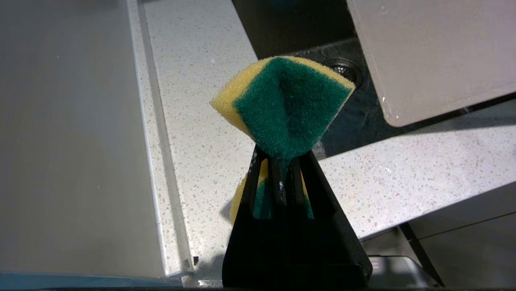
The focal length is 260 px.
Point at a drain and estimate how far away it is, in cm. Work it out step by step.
Pixel: (341, 65)
Edges: (332, 59), (361, 80)
Apparent size = sqrt((361 - 332)^2 + (80 - 59)^2) = 36 px
Real size ≈ 9.5 cm
Depth = focal length * real size / apparent size = 260 * 9.5 / 36 = 68.6 cm
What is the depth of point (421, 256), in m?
0.96
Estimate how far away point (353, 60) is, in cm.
68.7
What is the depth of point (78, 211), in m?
0.18
